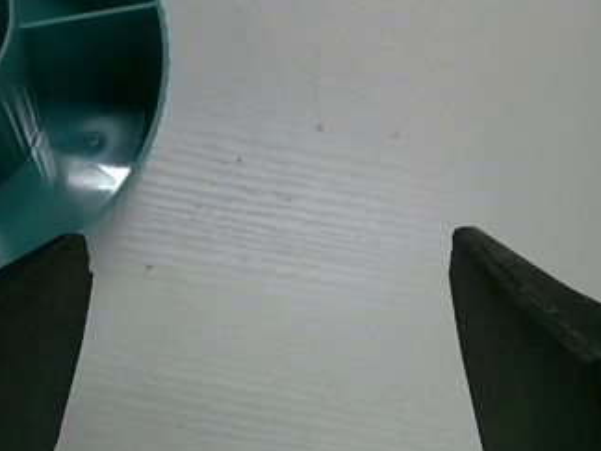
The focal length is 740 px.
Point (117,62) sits 0.264 m from the camera.
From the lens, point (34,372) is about 0.120 m away.
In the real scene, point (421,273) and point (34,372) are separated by 0.239 m, point to point.
